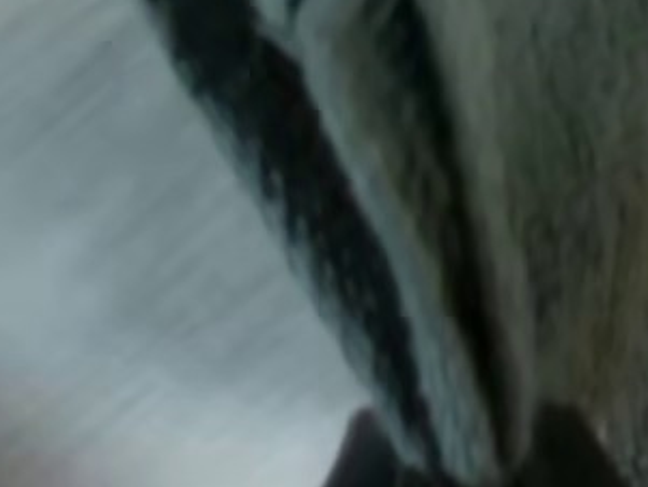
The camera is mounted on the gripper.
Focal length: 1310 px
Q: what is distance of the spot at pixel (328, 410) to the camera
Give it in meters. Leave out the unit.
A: 0.204
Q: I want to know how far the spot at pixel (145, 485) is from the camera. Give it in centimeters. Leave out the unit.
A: 20.7
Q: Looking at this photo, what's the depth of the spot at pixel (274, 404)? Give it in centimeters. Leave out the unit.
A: 20.3
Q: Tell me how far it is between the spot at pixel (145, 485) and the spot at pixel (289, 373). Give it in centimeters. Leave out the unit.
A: 2.9
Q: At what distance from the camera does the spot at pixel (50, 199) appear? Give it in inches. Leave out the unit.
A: 7.5
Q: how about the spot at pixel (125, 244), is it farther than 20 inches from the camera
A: No
